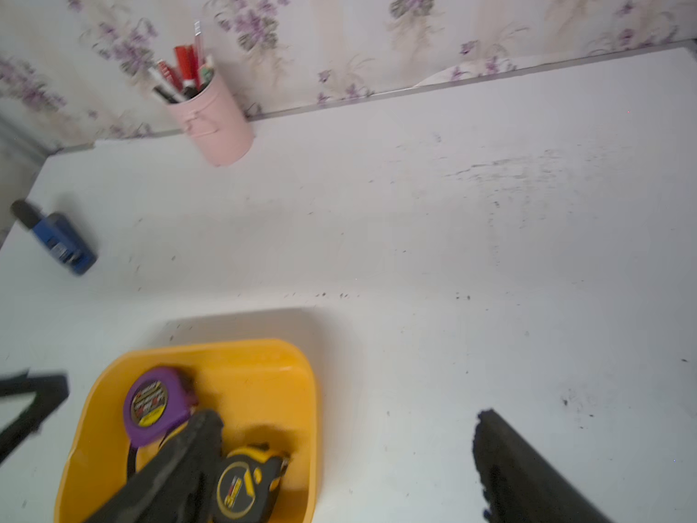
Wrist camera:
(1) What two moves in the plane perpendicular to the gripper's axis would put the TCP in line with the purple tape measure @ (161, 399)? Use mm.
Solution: Aligning the claw with the purple tape measure @ (161, 399) in the gripper frame takes 195 millimetres left and 193 millimetres down.
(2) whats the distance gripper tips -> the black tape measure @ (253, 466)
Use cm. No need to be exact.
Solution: 25 centimetres from the fingertips.
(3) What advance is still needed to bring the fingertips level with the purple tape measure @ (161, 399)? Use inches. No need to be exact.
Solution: Something like 7 inches.
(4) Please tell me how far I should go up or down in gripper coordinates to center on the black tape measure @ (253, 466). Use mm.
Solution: The up/down move of the end effector in its own frame that lines it up with the black tape measure @ (253, 466) is 205 millimetres down.
